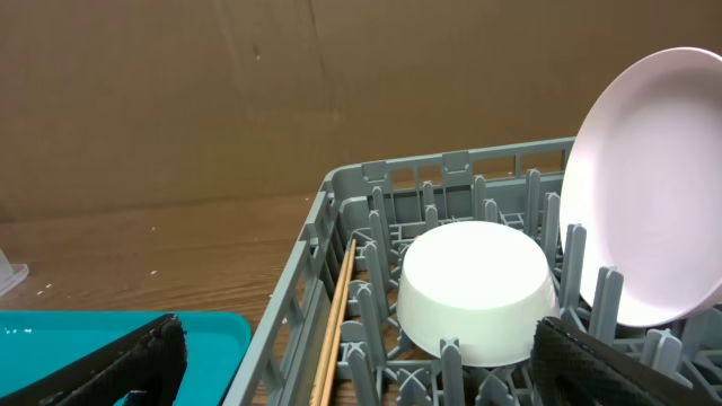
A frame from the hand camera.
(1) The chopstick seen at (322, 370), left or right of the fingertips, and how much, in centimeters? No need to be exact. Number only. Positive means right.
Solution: -3
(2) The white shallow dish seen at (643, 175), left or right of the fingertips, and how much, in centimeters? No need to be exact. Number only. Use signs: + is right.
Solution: +21
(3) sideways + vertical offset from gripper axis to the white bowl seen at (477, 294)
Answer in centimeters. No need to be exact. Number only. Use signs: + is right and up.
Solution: (+7, -8)
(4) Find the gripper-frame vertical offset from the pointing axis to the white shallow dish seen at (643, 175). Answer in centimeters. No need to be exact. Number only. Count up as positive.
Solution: -2
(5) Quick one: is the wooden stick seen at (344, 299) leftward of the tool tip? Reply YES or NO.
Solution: YES
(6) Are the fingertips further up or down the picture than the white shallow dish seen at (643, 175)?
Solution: down
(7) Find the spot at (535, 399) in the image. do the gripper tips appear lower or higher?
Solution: higher
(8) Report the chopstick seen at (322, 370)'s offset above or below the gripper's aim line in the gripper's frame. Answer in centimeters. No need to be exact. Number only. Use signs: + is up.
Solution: -16
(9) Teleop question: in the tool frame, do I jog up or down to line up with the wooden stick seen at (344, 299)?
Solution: down
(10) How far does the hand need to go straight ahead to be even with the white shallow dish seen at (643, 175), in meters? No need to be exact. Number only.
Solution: 0.18
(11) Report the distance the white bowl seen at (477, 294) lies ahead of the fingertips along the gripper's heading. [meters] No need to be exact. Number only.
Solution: 0.11
